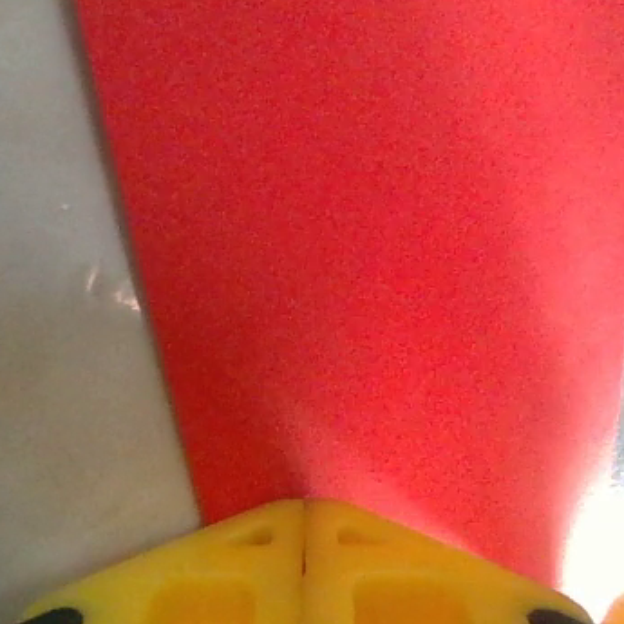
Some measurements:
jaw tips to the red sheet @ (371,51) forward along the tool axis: 1 cm
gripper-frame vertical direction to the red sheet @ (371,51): up
